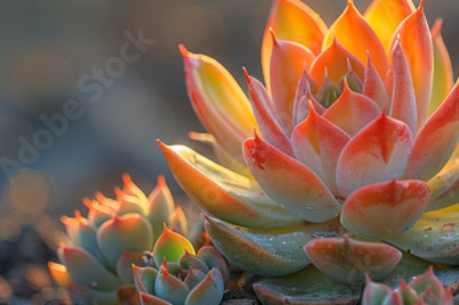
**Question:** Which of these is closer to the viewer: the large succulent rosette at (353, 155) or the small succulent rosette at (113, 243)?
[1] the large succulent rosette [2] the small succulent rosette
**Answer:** [1]

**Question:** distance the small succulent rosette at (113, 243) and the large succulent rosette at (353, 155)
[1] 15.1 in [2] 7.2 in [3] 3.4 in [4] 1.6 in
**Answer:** [3]

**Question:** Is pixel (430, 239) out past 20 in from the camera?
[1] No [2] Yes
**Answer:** [1]

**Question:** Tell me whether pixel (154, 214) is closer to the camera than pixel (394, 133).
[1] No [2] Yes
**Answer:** [1]

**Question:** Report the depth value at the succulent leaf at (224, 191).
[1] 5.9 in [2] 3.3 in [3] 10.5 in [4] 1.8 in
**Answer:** [3]

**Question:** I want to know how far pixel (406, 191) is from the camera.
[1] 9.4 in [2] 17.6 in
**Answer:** [1]

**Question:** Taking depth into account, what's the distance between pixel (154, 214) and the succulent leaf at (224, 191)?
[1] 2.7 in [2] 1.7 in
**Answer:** [2]

